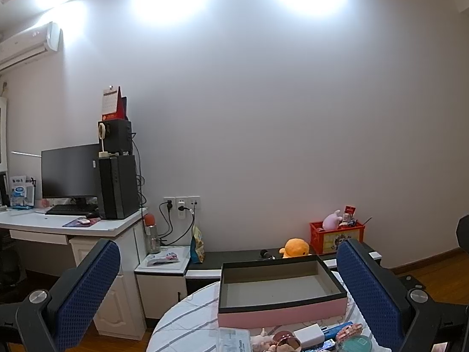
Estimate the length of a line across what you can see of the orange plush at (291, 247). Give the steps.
True size ≈ 16.9 cm
Opposite edges: (280, 249), (309, 246)
Size in pixels = sqrt((309 - 280)^2 + (249 - 246)^2) = 29 px
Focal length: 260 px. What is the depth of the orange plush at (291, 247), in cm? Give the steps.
Depth = focal length * true size / size in pixels = 260 * 16.9 / 29 = 151.5 cm
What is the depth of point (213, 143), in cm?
171.3
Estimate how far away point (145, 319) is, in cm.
137.4
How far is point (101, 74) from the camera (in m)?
1.733
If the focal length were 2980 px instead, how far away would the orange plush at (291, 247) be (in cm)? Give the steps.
Depth = focal length * true size / size in pixels = 2980 * 16.9 / 29 = 1736.6 cm
